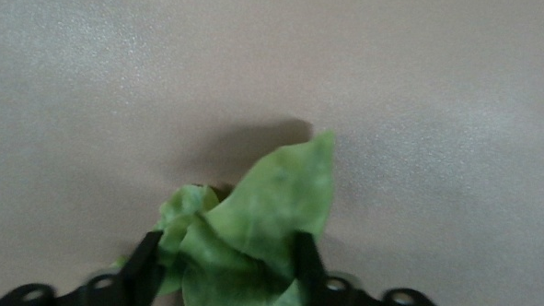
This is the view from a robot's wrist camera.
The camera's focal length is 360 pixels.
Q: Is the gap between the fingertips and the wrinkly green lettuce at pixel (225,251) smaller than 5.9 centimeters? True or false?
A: True
